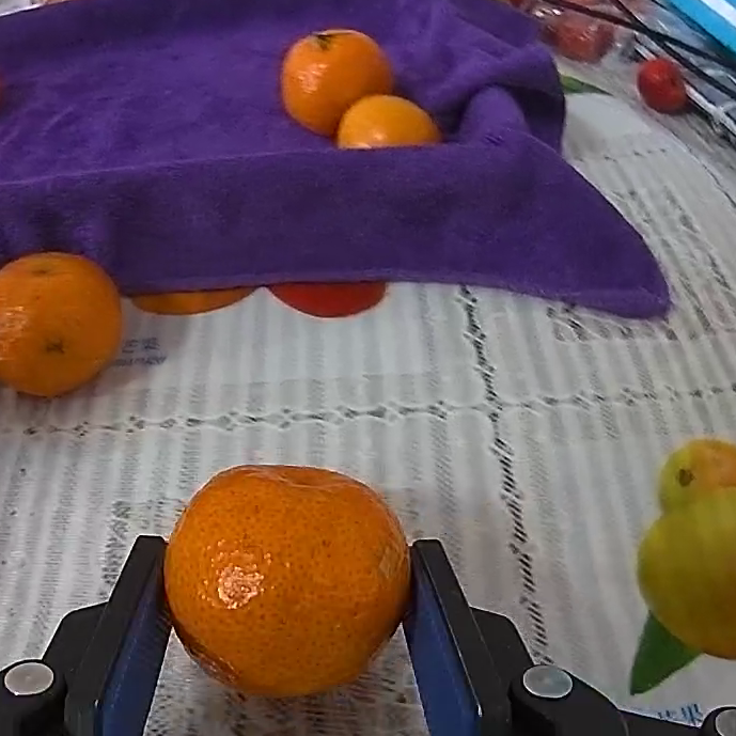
To set a cup down as far from the small red fruit @ (658, 78) as possible, which side of the image should it go on, right or left?
Answer:
left
Tallying items from right to left across the image, does the small red fruit @ (658, 78) get tallied before the large orange @ (284, 569)?
Answer:
yes
If a grayscale depth render shows close things white and distant things black, which would be blacker, the small red fruit @ (658, 78) or the large orange @ (284, 569)?
Answer:
the small red fruit
If a lamp at the camera lit two equally pale objects, which would get more light, the large orange @ (284, 569) or the small red fruit @ (658, 78)?
Answer:
the large orange
Would the test x < width / 2 evaluate to true for the purple towel @ (142, 145)?
Answer:
yes
